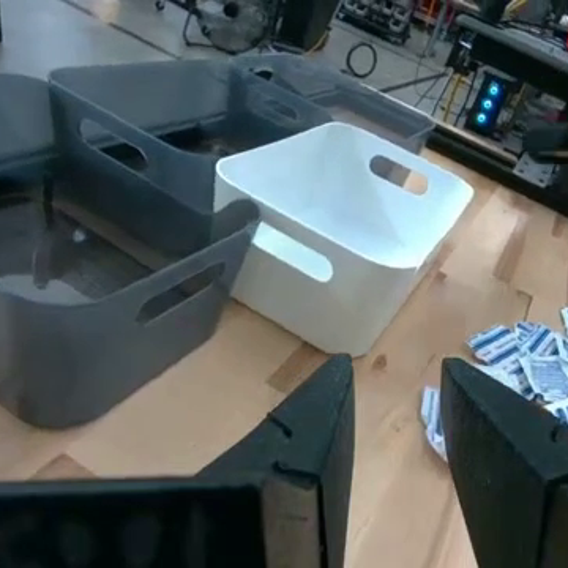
Is the white bin at (322, 278) narrow enough to fit between fingers that open to 19 centimeters? -> yes
Keeping the grey bin at (52, 273) where it is, which way must the white bin at (322, 278) be moved to reach it, right or left? -> left
